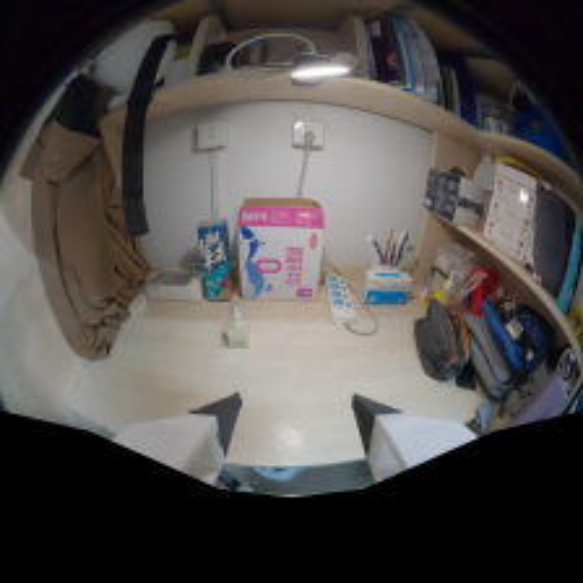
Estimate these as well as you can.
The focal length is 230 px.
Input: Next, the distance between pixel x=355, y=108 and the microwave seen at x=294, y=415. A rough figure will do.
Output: not visible
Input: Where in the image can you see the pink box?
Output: x=282, y=248
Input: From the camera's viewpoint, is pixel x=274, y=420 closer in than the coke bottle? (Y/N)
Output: no coke bottle in this image
